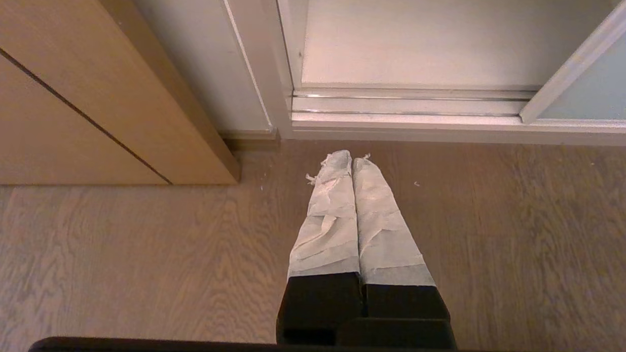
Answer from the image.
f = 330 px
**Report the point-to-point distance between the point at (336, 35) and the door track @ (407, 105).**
0.264 metres.

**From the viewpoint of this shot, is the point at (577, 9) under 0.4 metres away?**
No.

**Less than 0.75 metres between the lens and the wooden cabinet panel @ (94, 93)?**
Yes.

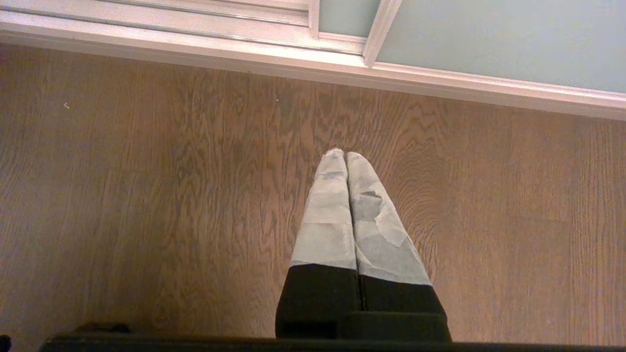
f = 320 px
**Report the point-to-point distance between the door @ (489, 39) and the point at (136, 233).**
0.708 metres.

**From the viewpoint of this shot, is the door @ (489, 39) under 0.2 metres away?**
No.

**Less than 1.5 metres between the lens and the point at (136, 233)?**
Yes.

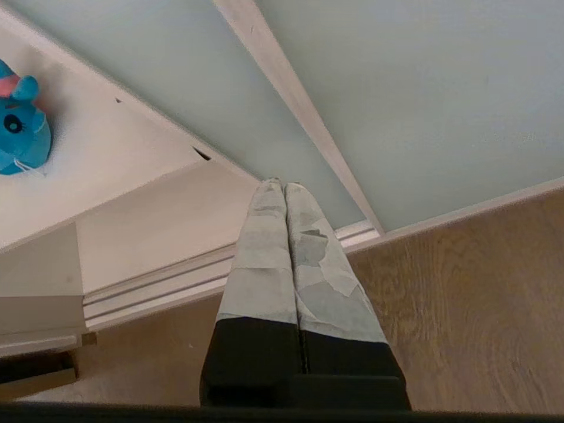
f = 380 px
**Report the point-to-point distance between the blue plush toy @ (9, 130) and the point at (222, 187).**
0.559 metres.

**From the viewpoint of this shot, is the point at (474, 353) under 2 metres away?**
Yes.

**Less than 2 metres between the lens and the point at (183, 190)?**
Yes.

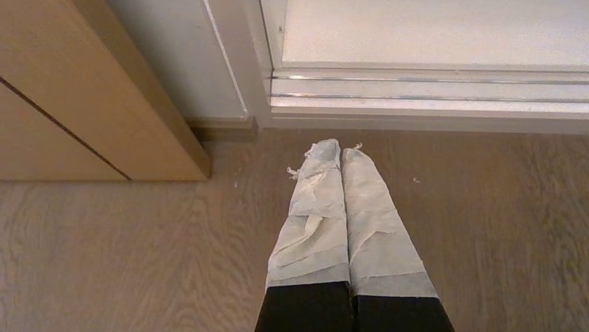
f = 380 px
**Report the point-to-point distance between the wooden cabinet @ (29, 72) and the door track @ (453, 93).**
0.705 metres.

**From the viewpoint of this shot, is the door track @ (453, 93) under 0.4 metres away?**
No.

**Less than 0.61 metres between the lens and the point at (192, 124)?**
No.

